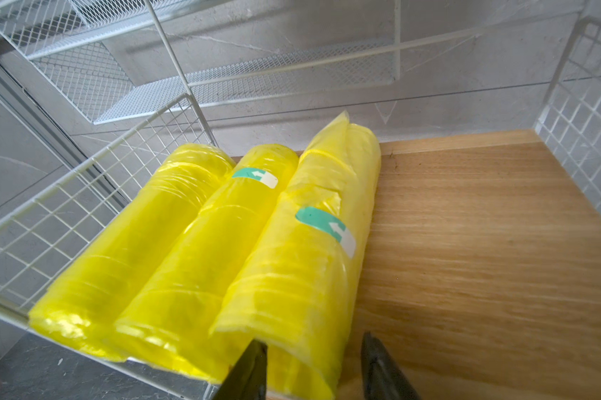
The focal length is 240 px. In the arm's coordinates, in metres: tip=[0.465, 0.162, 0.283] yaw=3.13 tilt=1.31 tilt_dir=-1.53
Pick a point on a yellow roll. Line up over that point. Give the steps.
Yellow roll: pixel (303, 238)
Where the gripper would land: (319, 347)
Error right in the image ≈ 0.001 m
Error up in the image ≈ 0.024 m
Image right, in the arm's axes = (cos(yaw), sin(yaw)) = (cos(3.13), sin(3.13)) = (-1.000, 0.012)
Image up, in the arm's axes = (-sin(yaw), cos(yaw)) = (-0.012, -1.000)
Move = error right × image right + error up × image up = 0.001 × (-1.000, 0.012) + 0.024 × (-0.012, -1.000) = (-0.001, -0.024) m
Target = tip + move = (0.465, 0.162) + (-0.001, -0.024) = (0.464, 0.138) m
Distance to move = √((-0.001)² + (-0.024)²) = 0.024 m
Lined up already (within 0.02 m)? 0.024 ≥ 0.02, so no
